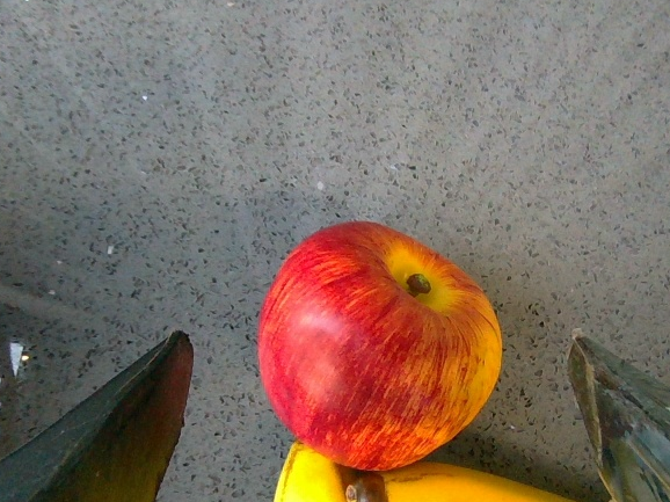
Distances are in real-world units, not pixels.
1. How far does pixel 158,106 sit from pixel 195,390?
about 132mm
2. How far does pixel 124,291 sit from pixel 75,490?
about 137mm
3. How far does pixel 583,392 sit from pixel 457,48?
about 200mm
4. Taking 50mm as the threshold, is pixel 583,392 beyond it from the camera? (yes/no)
yes
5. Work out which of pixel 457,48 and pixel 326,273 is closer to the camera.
pixel 326,273
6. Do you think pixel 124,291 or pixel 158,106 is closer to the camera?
pixel 124,291
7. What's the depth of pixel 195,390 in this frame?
about 180mm
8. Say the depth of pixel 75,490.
about 63mm
